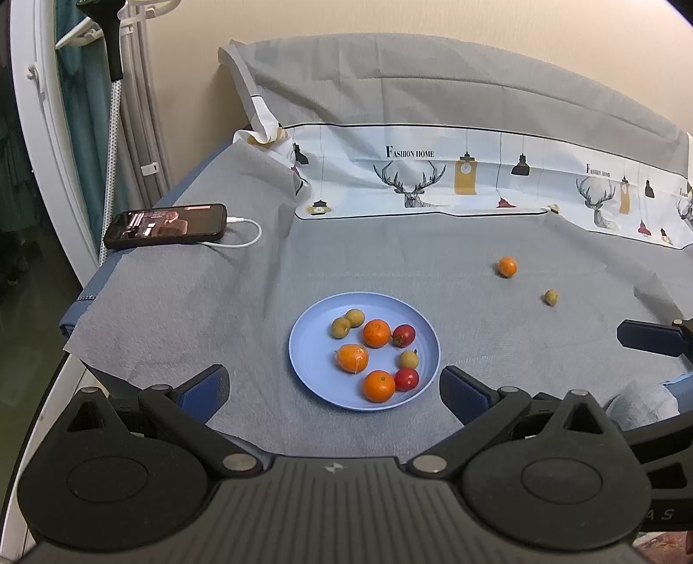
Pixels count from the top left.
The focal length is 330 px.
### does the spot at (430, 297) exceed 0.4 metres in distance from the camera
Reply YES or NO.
YES.

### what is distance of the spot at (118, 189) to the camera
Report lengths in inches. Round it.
28 inches.

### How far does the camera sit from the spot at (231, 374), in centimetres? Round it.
30 centimetres.

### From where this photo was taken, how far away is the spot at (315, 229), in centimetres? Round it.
68 centimetres.

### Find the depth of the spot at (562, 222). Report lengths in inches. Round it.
27 inches.

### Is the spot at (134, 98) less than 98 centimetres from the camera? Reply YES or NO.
YES.

